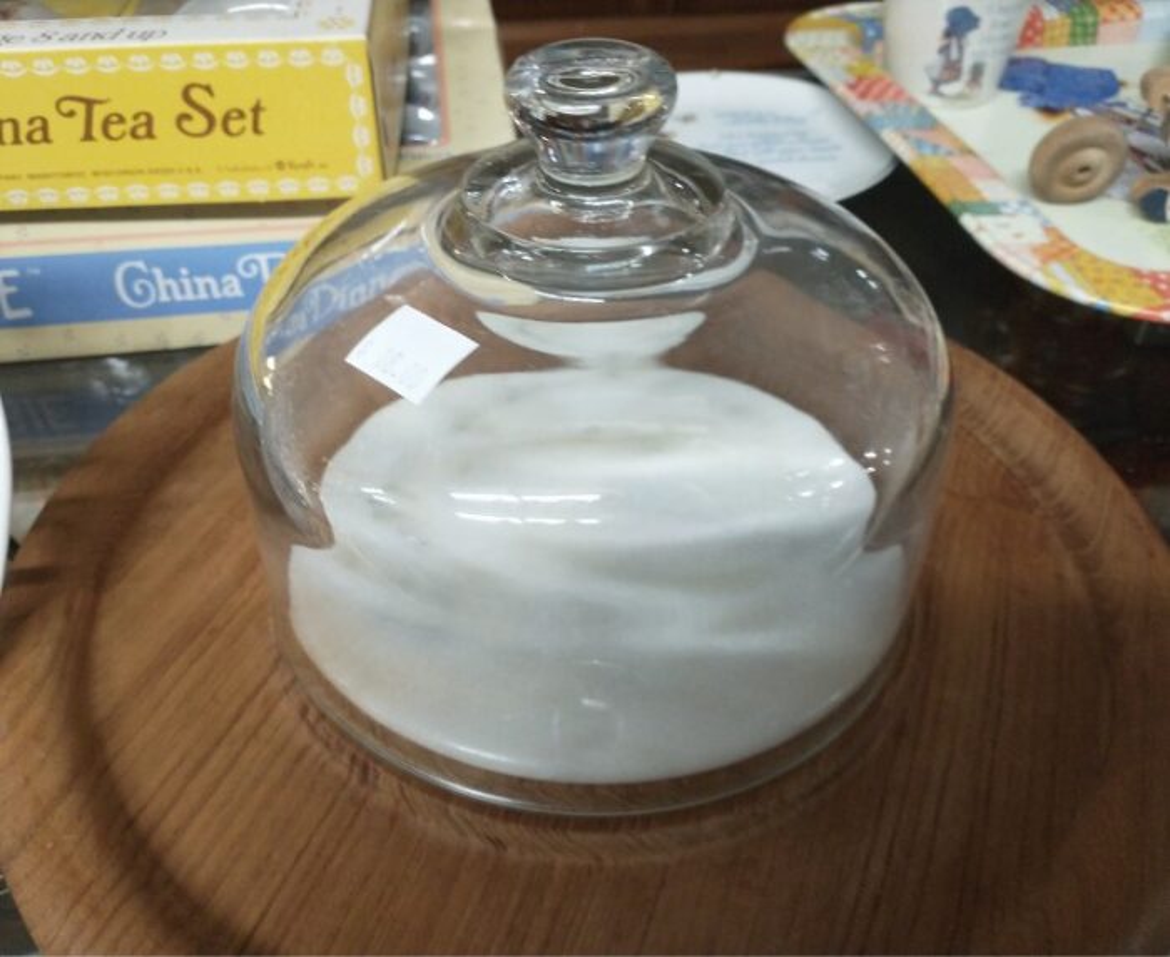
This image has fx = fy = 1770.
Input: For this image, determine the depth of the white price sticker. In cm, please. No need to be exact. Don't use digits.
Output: thirty-eight centimetres
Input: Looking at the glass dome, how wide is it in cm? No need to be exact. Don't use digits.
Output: fourteen centimetres
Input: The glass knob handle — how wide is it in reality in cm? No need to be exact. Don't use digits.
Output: three centimetres
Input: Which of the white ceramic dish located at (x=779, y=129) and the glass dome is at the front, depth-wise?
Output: the glass dome
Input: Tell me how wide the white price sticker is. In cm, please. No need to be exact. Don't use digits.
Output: two centimetres
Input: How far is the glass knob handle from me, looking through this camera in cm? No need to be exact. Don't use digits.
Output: thirty-five centimetres
